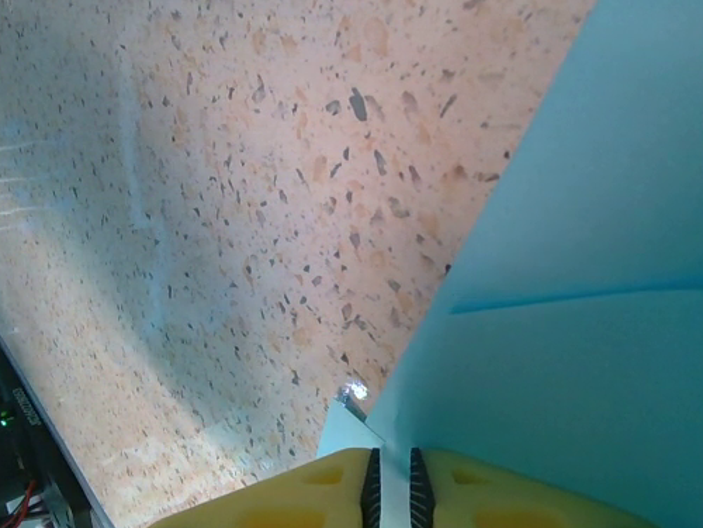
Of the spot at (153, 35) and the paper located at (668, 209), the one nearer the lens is the paper located at (668, 209).
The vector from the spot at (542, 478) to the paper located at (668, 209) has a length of 40 millimeters.
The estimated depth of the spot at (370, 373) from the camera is 99 millimeters.
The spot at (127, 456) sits 243 millimeters from the camera.
